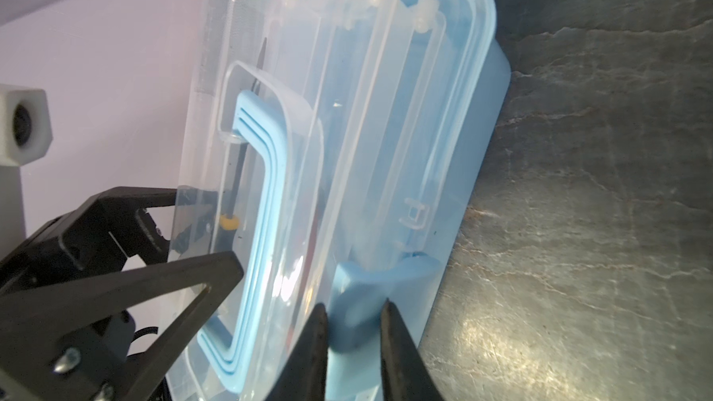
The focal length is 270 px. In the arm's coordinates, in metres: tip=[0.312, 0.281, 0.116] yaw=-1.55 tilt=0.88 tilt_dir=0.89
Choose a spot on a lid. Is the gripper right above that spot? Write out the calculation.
Lid: at (348, 31)
Spot straight below the gripper: (351, 322)
Error right in the picture: about 0.004 m
Error up in the picture: about 0.095 m
Picture right, in the arm's axes = (cos(yaw), sin(yaw)) = (cos(-1.55), sin(-1.55)) = (0.021, -1.000)
Picture up, in the arm's axes = (-sin(yaw), cos(yaw)) = (1.000, 0.021)
Move = error right * picture right + error up * picture up = 0.004 * (0.021, -1.000) + 0.095 * (1.000, 0.021) = (0.095, -0.002) m
Target = tip + move = (0.312, 0.281) + (0.095, -0.002) = (0.407, 0.279) m
Length of the move = sqrt(0.095^2 + (-0.002)^2) = 0.095 m
Lined up (within 0.02 m)? 0.095 >= 0.02, so no
